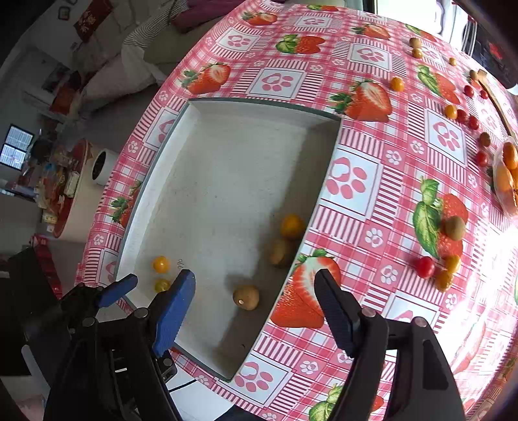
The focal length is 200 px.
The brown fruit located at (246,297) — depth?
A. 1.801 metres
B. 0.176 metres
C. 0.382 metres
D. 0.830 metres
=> B. 0.176 metres
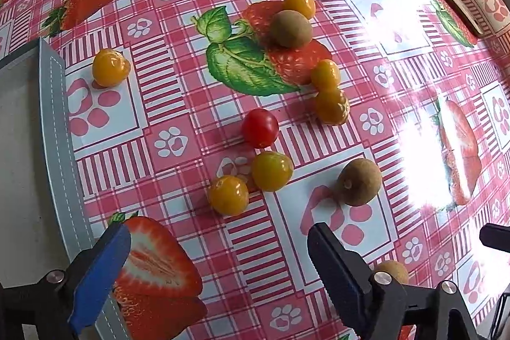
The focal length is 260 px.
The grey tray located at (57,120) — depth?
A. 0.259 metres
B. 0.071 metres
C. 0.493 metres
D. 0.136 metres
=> D. 0.136 metres
